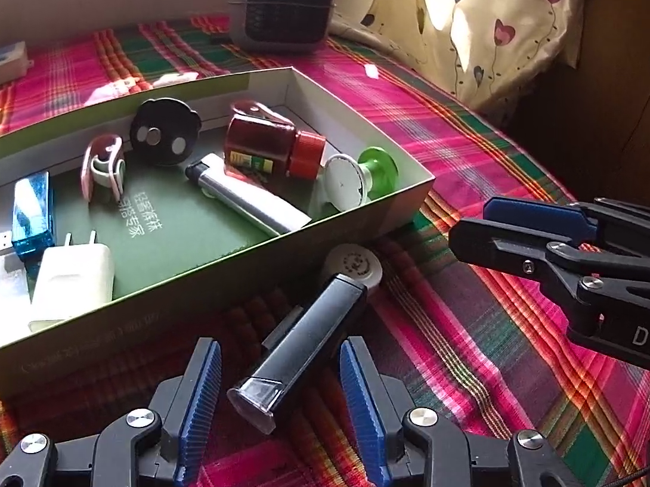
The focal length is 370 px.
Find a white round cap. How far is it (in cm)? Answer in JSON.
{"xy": [353, 264], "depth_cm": 16.1}
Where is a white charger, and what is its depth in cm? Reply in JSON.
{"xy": [72, 273], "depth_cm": 13.2}
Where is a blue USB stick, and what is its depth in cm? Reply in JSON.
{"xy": [30, 216], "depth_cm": 15.4}
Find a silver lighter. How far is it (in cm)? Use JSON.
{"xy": [248, 198], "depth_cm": 18.9}
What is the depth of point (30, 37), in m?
0.355
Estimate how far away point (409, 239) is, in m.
0.203
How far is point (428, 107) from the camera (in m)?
0.341
